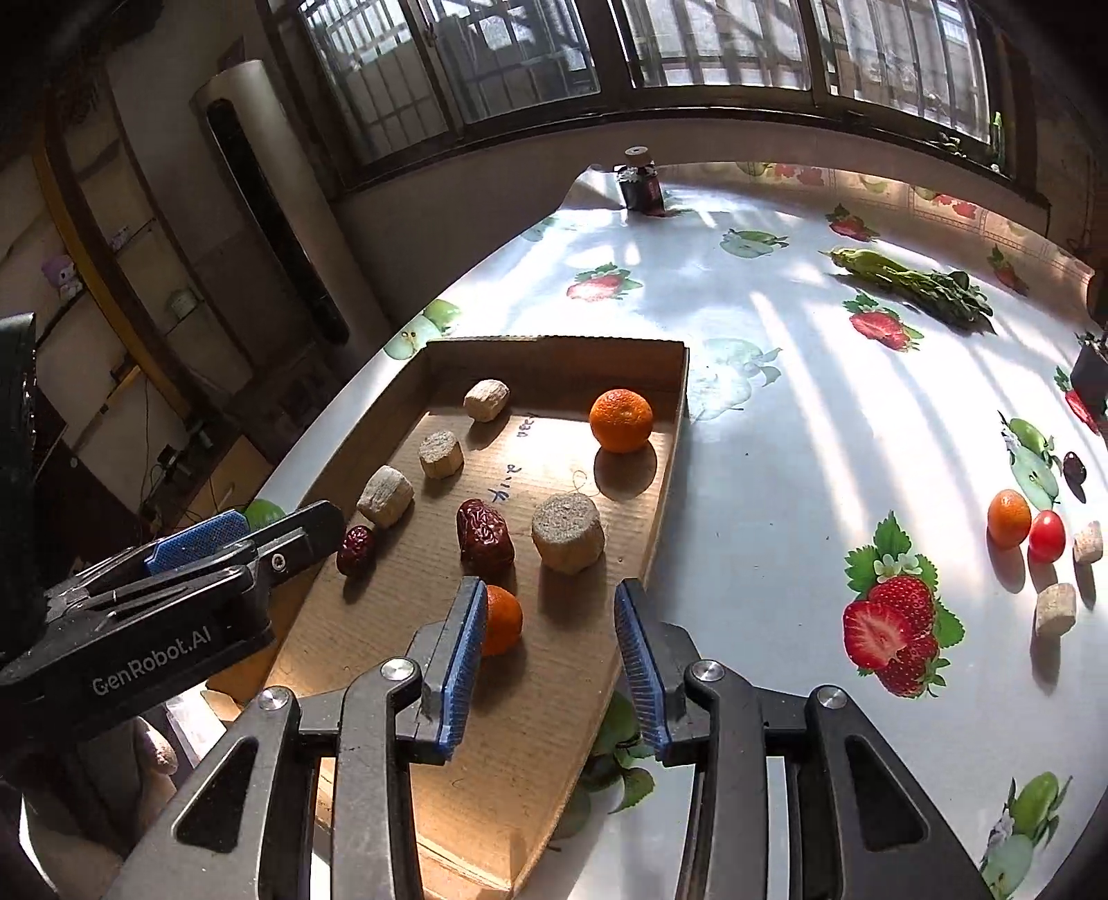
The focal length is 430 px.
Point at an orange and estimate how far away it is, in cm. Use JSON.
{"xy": [621, 417], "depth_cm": 22.2}
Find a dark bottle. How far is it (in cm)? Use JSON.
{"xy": [636, 179], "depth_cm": 47.0}
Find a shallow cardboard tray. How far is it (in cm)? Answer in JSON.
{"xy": [486, 811], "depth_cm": 13.9}
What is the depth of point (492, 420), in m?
0.29
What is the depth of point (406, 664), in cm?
7.9
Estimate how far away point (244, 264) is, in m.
1.28
